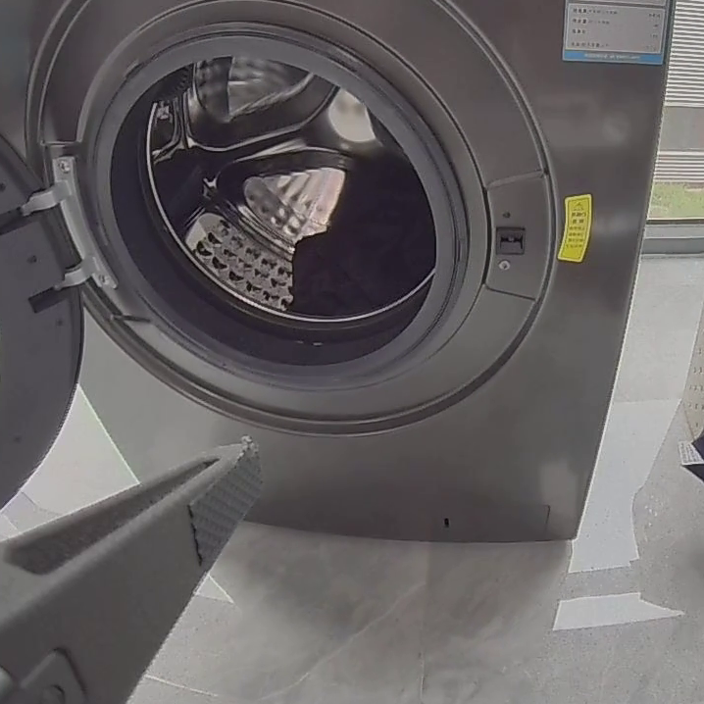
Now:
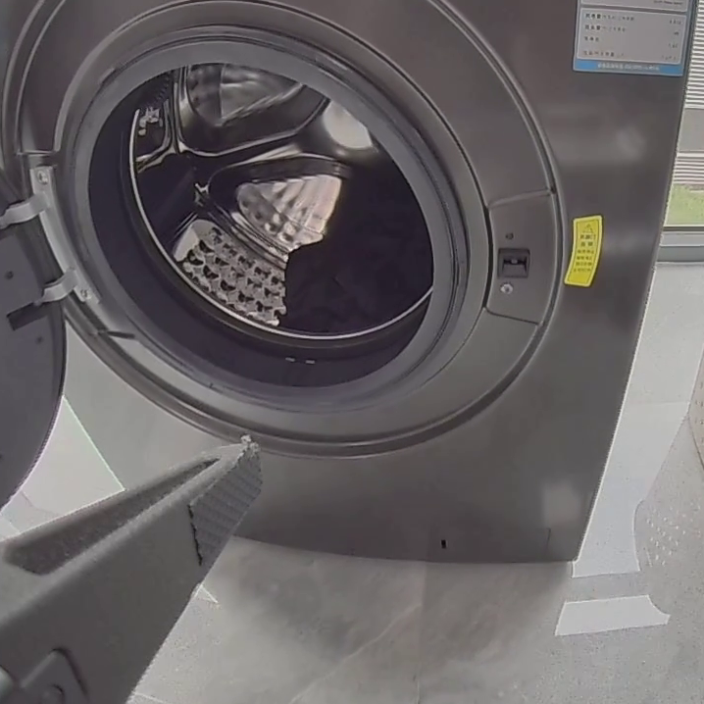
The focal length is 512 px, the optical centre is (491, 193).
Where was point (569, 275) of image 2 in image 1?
[562, 251]
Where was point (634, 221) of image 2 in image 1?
[622, 203]
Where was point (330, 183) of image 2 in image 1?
[334, 176]
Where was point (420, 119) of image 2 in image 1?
[422, 105]
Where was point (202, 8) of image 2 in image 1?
[221, 6]
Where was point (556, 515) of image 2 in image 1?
[554, 491]
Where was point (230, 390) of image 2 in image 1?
[241, 371]
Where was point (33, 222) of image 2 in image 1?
[55, 209]
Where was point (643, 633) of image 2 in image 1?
[641, 616]
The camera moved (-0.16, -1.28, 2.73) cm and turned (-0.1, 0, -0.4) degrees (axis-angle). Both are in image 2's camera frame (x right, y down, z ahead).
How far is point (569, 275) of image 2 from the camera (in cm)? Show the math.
Match in image 1: (562, 251)
Lens distortion: small
With the camera's turn undone = (562, 251) rotated by (0.1, 0, 0.4) degrees = (562, 251)
Shift in y = 251 − 275 = -24 px
Pixels from centre = 251 − 193 = 58 px
Depth = (focal length × move down − pixels from centre × move ahead) ÷ shift = (512 × (-1.28) − 58 × 2.73) ÷ (-24) = (-655.36 − 158.34) ÷ (-24) = -813.7 ÷ (-24) = 33.9 cm
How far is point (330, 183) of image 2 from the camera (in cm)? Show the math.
Match in image 1: (334, 176)
Lens distortion: small
With the camera's turn undone = (334, 176) rotated by (0.1, 0, 0.4) degrees = (334, 174)
Shift in y = 174 − 183 = -9 px, too small to triangulate
Depth by eye ≈ 60.8 cm
